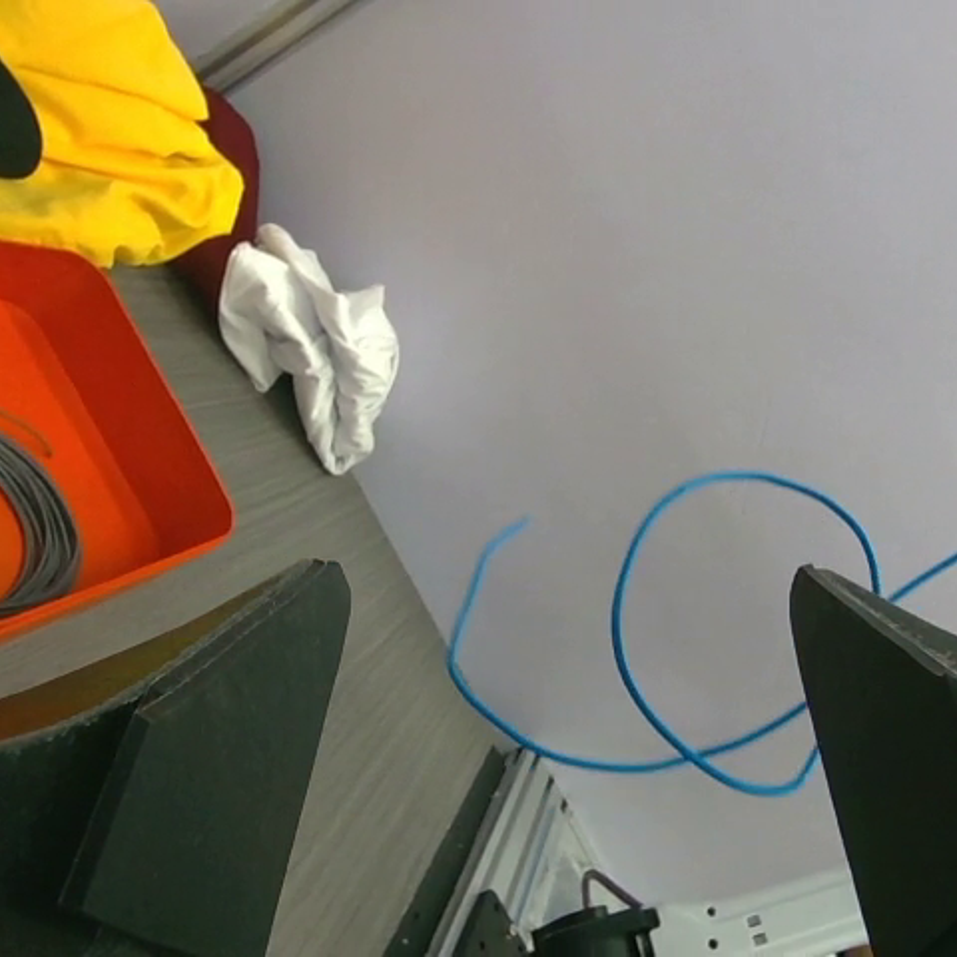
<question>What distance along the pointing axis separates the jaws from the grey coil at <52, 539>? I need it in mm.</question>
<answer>152 mm</answer>
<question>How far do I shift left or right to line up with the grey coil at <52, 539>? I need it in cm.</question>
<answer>27 cm left</answer>
